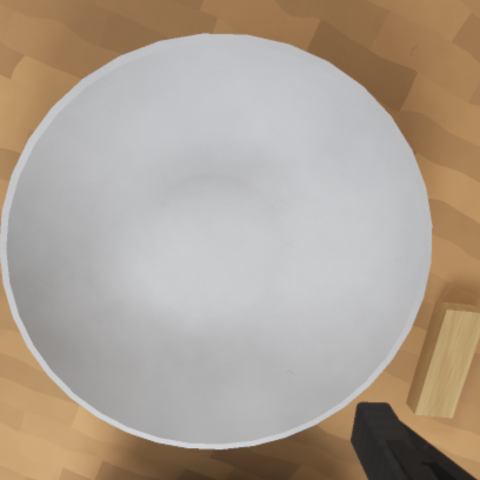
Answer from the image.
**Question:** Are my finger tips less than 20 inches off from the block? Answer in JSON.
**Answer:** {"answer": true}

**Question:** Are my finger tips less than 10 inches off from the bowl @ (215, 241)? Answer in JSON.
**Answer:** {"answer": true}

